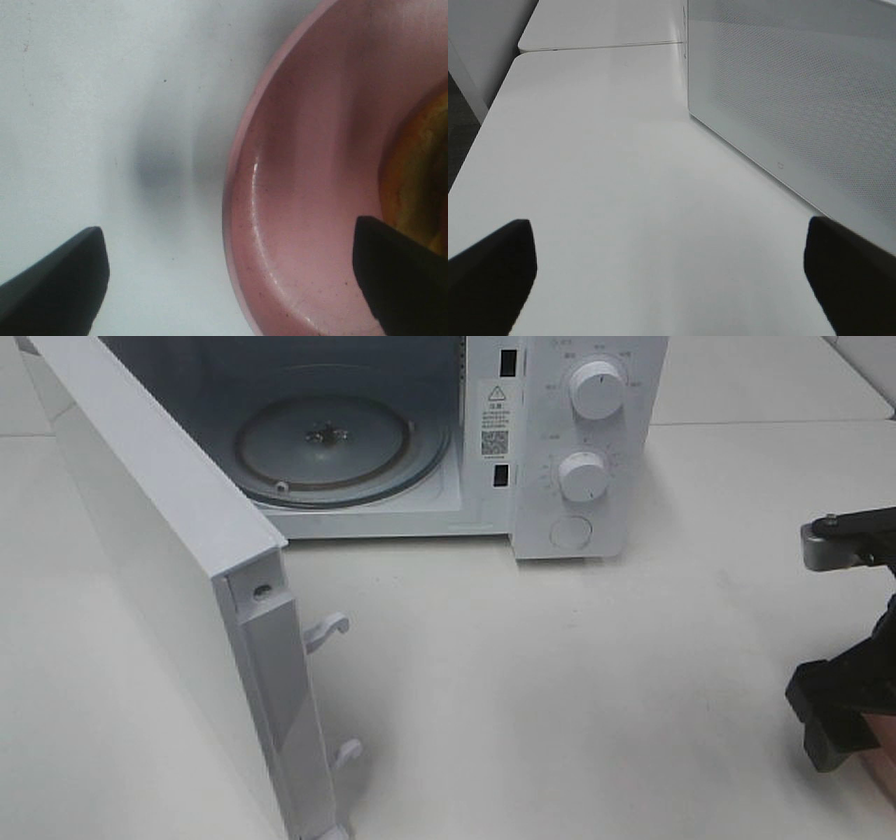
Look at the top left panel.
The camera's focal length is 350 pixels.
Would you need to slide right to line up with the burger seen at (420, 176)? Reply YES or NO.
YES
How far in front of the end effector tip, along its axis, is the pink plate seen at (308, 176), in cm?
About 3.6 cm
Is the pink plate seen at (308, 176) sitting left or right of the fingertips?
Right
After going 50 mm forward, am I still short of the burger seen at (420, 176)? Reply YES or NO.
NO
